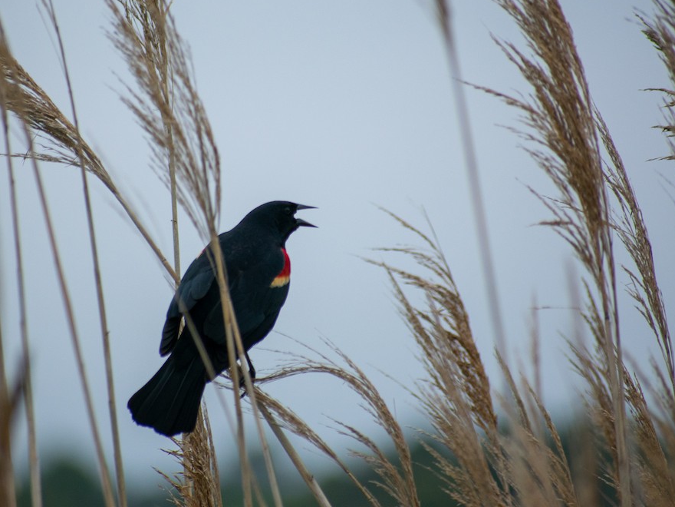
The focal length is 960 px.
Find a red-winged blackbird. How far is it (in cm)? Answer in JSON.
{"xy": [204, 311], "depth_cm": 73.2}
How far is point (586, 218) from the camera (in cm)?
51.2
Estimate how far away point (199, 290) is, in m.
0.707
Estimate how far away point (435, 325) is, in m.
0.508
